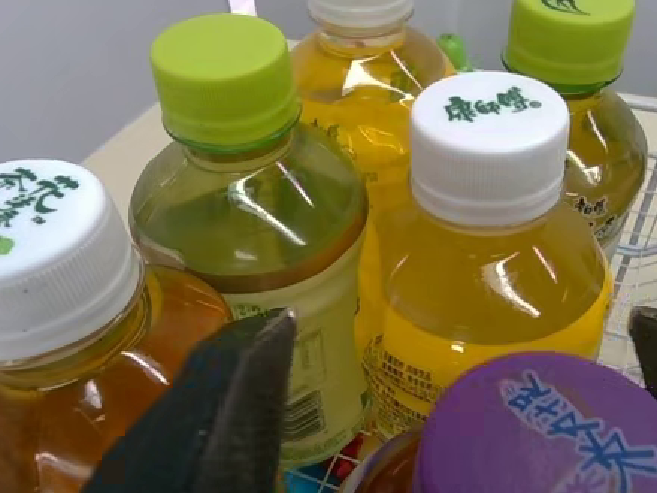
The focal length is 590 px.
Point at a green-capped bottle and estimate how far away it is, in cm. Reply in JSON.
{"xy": [251, 202], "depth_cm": 14.4}
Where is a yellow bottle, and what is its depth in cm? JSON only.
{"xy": [493, 268], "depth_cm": 12.0}
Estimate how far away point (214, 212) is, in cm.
14.5
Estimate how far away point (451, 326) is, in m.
0.12
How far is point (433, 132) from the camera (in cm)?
10.2
